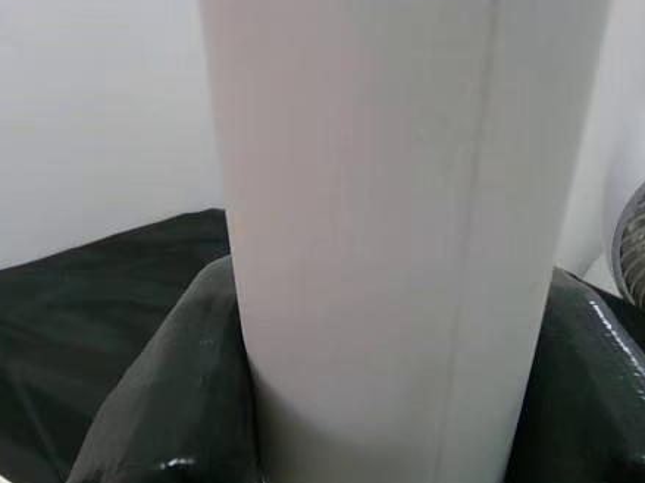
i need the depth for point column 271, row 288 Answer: Maybe 2.4 inches.
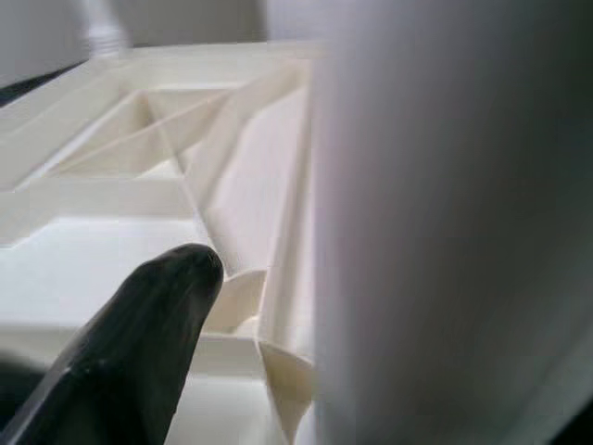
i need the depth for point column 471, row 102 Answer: Maybe 2.7 inches.
